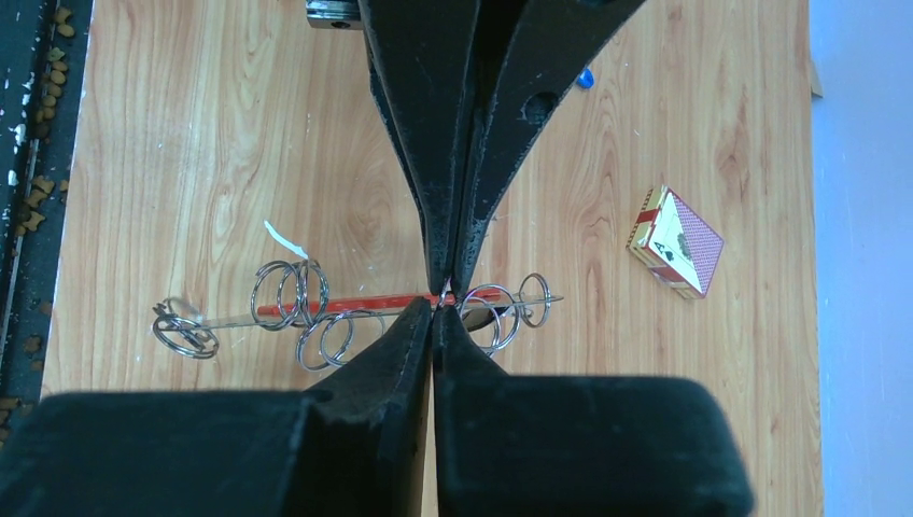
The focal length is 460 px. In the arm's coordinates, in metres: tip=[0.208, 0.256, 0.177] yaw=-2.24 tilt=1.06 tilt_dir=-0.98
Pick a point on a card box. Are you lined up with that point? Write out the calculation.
Card box: at (675, 239)
Where the gripper would land if lowered vertically: (323, 308)
Error right in the picture ≈ 0.301 m
Error up in the picture ≈ 0.058 m
Picture right, in the arm's axes = (cos(yaw), sin(yaw)) = (cos(-2.24), sin(-2.24)) = (-0.620, -0.784)
Picture up, in the arm's axes = (-sin(yaw), cos(yaw)) = (0.784, -0.620)
Move = error right · picture right + error up · picture up = 0.301 · (-0.620, -0.784) + 0.058 · (0.784, -0.620) = (-0.141, -0.272) m
Target = tip + move = (0.208, 0.256) + (-0.141, -0.272) = (0.067, -0.016) m
Length of the move = √((-0.141)² + (-0.272)²) = 0.306 m
Lined up (within 0.02 m)? 0.306 ≥ 0.02, so no
